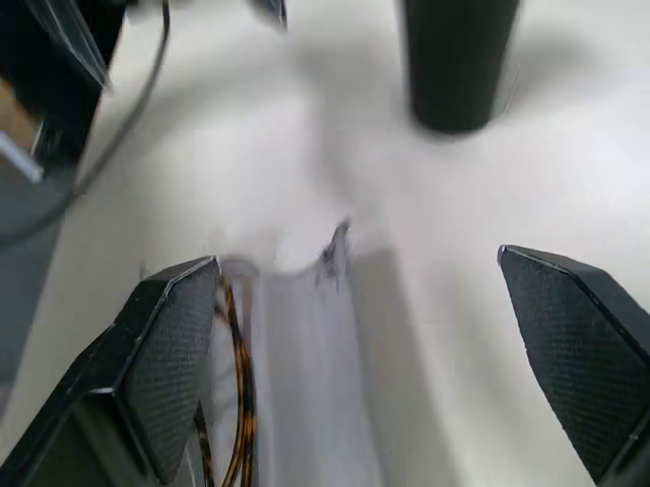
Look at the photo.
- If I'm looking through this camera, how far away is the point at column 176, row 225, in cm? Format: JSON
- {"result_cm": 23.5}
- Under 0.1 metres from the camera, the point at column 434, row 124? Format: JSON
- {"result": false}
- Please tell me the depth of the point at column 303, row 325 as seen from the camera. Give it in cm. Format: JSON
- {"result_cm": 18.8}
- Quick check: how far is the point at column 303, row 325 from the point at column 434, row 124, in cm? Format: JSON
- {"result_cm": 13.7}
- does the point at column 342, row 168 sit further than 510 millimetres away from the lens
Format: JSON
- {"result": false}
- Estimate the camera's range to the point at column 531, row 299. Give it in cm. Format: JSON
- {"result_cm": 8.8}
